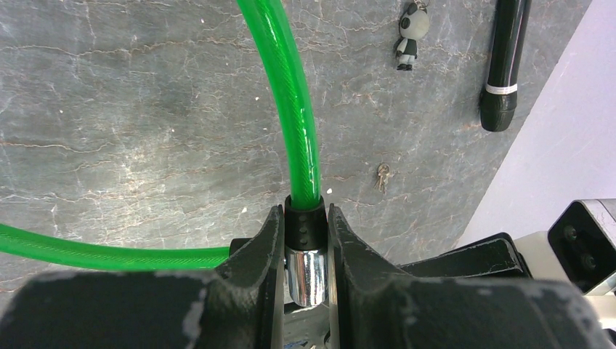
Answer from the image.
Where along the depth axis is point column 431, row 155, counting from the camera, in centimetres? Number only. 43.3
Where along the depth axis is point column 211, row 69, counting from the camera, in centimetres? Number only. 20.3
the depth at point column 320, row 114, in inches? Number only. 10.9
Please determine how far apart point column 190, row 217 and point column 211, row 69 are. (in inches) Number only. 4.4
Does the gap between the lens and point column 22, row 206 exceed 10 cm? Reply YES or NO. YES
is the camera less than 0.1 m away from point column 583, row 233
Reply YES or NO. NO
